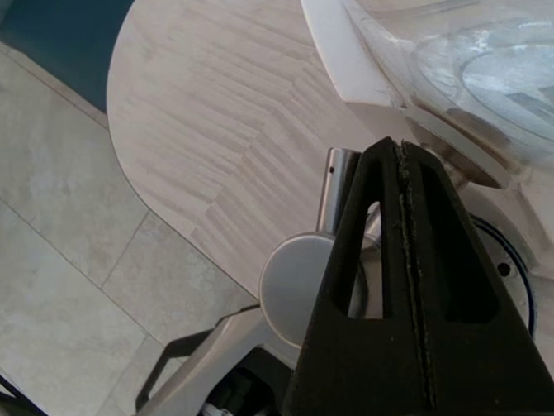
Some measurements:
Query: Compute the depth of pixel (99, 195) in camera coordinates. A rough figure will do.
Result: Pixel (99, 195) sits about 148cm away.
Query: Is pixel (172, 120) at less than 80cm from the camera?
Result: Yes.
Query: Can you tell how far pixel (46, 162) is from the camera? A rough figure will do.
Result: Depth: 157cm.
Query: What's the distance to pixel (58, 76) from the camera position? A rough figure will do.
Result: Estimated at 94cm.
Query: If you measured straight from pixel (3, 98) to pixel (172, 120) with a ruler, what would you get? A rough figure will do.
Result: roughly 144cm
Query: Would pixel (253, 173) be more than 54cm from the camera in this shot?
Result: No.
